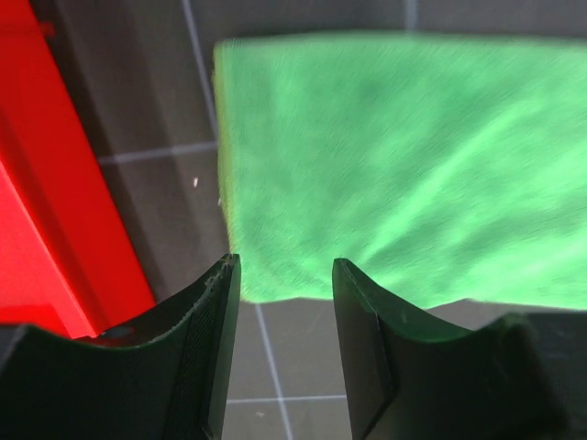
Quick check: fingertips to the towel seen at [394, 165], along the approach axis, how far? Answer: 65 mm
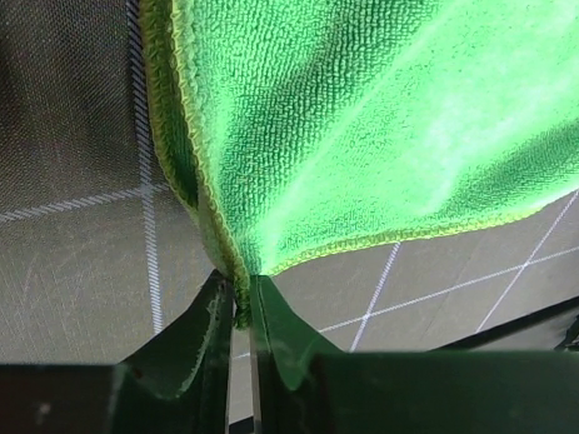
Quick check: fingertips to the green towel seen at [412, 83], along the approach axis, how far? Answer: 37 mm
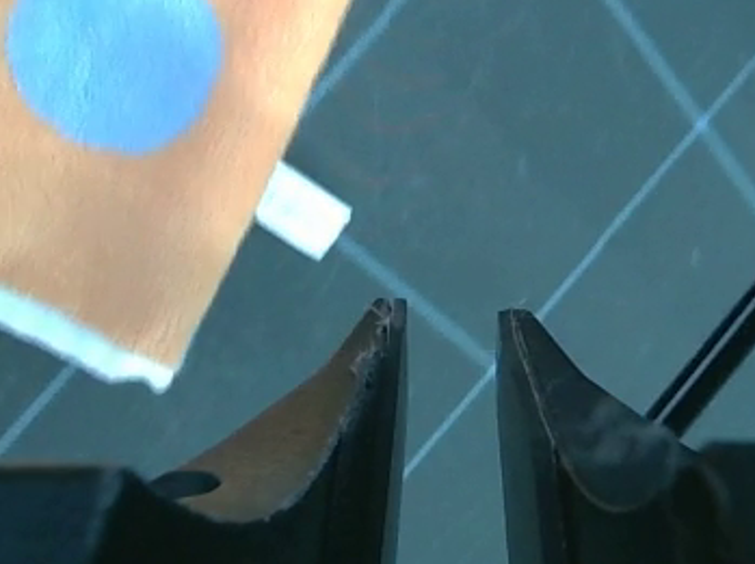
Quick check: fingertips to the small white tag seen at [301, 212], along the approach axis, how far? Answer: 70 mm
